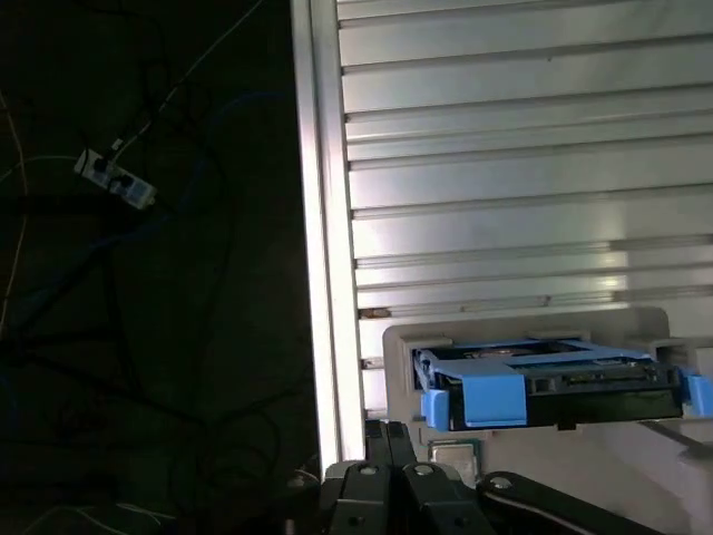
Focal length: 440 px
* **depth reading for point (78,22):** 1.23 m
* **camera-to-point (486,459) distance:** 0.33 m
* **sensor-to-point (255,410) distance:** 1.18 m
